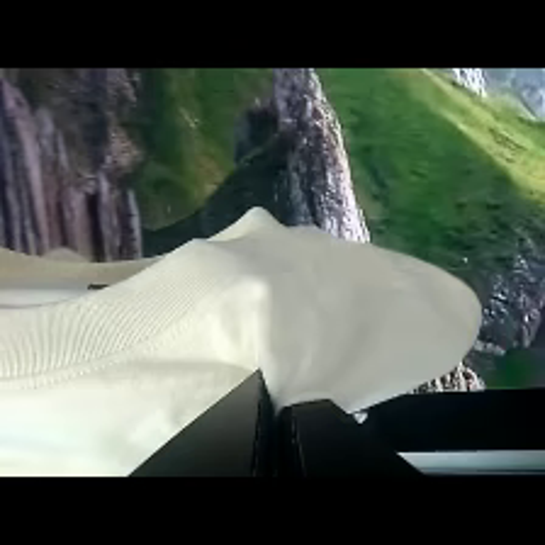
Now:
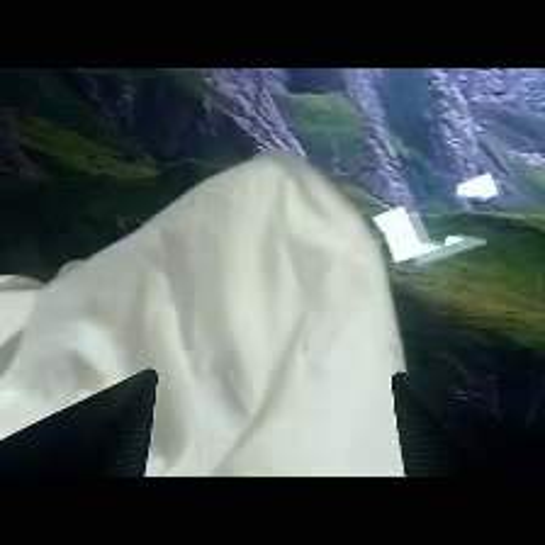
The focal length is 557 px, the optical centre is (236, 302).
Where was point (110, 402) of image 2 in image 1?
on the gripper
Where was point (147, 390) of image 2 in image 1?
on the gripper
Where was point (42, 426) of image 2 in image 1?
on the gripper
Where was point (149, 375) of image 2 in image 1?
on the gripper
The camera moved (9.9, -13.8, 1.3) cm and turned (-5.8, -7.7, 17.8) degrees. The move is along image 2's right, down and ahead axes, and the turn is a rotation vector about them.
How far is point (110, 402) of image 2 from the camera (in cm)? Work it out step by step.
Match in image 1: it moves with the camera, so can't triangulate
Depth ≈ 13.7 cm
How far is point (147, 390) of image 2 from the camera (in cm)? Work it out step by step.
Match in image 1: it moves with the camera, so can't triangulate
Depth ≈ 15.5 cm
